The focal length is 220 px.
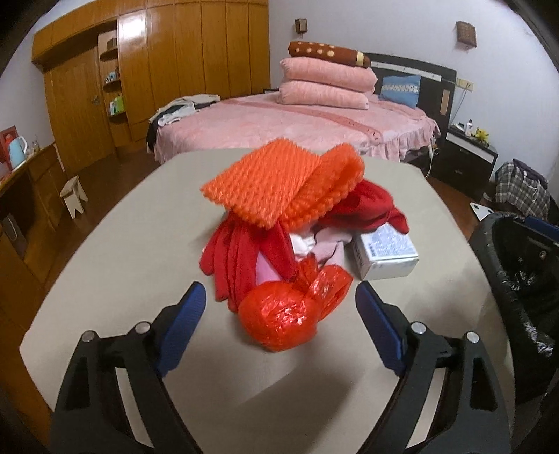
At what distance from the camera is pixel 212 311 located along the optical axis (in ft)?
0.554

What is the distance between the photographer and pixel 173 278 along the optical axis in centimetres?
19.5

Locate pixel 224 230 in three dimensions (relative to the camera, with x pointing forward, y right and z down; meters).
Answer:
(0.197, -0.053, 0.001)

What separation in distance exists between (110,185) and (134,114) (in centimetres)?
115.8

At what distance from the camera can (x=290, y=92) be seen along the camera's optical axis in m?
1.173

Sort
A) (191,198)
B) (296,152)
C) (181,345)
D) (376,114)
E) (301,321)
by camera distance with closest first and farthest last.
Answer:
(181,345), (301,321), (296,152), (191,198), (376,114)

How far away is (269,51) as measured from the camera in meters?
2.626

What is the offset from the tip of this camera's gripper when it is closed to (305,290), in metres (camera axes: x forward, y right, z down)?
(0.017, 0.017, 0.008)

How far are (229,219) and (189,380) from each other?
150 millimetres

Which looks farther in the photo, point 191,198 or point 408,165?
point 408,165

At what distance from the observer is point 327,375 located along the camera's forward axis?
126 millimetres

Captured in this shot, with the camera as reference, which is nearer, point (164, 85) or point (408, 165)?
point (408, 165)

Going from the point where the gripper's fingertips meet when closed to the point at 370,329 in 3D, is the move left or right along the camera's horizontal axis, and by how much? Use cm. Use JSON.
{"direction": "right", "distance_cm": 4.3}

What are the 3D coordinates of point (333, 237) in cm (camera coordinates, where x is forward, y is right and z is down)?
(19.2, 4.7, 0.7)

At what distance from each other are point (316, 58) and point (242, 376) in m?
1.518

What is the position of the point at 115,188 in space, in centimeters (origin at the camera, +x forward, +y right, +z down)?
(152.4, -152.6, -38.0)

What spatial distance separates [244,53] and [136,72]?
65.07 inches

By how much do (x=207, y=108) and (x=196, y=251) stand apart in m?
1.543

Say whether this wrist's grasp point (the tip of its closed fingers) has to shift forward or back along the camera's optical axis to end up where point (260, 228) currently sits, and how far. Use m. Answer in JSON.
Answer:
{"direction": "forward", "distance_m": 0.043}

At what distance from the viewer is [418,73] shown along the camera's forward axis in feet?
4.278

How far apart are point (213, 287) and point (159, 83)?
10.067 feet

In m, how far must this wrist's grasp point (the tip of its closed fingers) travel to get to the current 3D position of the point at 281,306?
0.015

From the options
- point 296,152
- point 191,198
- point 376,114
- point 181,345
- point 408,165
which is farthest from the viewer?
point 376,114

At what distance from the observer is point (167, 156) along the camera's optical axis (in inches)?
41.73

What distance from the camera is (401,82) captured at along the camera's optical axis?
1381 millimetres

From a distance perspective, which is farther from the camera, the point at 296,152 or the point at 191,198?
the point at 191,198

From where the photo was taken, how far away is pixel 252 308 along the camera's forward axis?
5.17 inches
